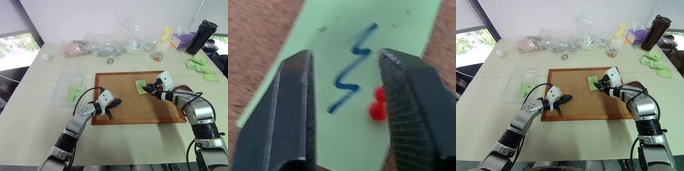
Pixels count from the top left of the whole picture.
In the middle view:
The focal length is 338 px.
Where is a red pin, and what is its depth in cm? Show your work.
Pixel: (376, 104)
Endpoints: (377, 88), (377, 121)
Apparent size = 121 - 88 = 33 px
Physical size ≈ 1.2 cm
Depth = focal length · physical size / apparent size = 338 · 1.2 / 33 = 12.3 cm
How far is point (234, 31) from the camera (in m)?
0.144
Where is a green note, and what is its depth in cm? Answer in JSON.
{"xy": [349, 64], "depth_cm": 13.0}
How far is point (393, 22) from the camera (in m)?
0.138
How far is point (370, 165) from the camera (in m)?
0.110
